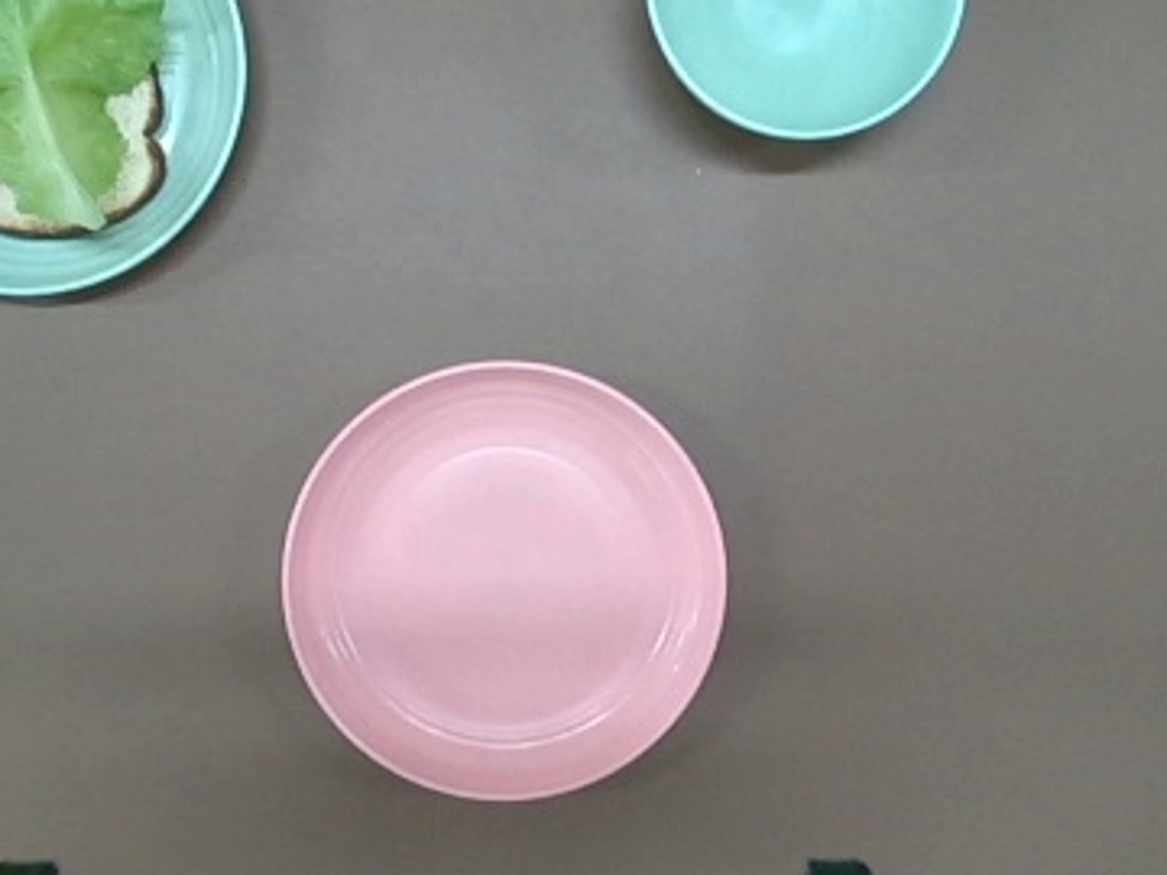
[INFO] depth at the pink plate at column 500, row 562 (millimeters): 578
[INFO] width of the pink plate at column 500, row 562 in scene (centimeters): 19.6
